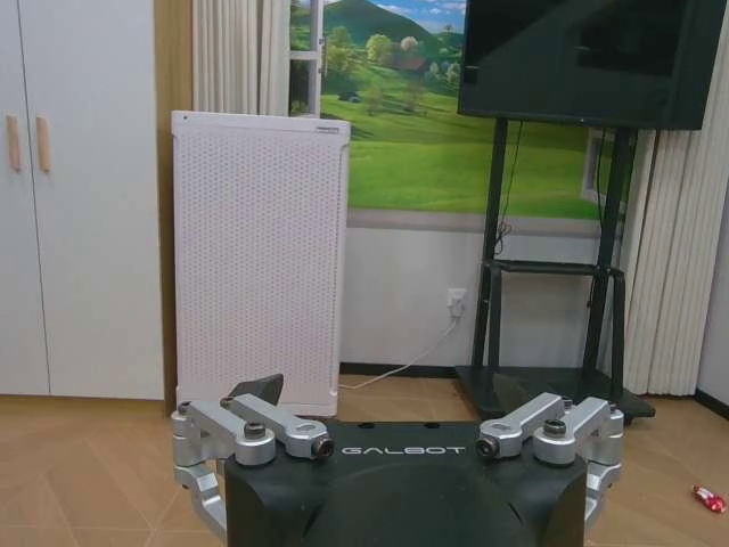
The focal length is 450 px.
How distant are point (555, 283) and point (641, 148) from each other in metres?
0.662

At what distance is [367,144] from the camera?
1.937 metres

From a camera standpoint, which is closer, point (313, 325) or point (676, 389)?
point (313, 325)

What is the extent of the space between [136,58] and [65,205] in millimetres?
532

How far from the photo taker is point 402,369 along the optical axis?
6.949 ft

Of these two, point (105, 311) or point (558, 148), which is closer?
point (105, 311)

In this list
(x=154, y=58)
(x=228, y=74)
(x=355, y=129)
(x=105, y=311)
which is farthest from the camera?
(x=355, y=129)

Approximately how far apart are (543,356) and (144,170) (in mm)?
1858

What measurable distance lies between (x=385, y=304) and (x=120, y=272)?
3.582 ft

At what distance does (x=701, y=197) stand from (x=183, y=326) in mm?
2106

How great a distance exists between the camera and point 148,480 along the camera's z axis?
128.2 cm

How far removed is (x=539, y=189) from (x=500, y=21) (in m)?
0.713

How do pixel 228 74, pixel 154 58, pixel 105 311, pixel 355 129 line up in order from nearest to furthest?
1. pixel 154 58
2. pixel 105 311
3. pixel 228 74
4. pixel 355 129

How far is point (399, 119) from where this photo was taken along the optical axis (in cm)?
192.1

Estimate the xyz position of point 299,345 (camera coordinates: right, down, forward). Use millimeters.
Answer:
(-236, 230, 1547)

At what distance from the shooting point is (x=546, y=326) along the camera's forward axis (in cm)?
210.4

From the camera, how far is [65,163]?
1.446m

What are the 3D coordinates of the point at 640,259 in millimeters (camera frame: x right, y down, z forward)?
(1168, -85, 1903)

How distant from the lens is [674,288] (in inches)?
75.73

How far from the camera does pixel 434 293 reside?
2.069 metres

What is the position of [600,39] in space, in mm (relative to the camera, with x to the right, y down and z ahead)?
(864, -889, 1646)

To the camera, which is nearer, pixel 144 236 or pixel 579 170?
pixel 144 236

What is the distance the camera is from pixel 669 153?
5.987 ft
